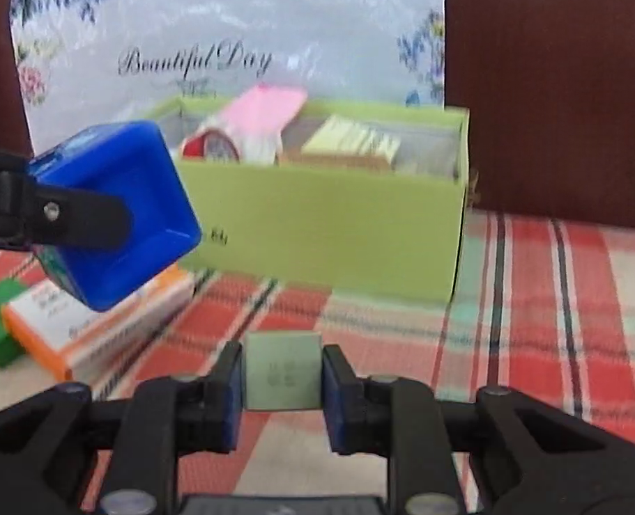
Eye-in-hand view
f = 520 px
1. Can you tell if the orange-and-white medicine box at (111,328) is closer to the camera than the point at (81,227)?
no
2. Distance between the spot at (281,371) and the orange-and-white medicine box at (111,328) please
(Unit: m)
Estimated: 0.192 metres.
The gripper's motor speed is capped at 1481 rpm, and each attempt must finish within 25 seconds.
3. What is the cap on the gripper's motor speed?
1481 rpm
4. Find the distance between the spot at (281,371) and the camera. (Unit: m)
0.131 metres or so.
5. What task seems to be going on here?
Grippers seem to be picking up and moving small objects on a table.
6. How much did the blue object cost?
Can't tell from the photo.
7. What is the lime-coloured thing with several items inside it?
It is an open box.
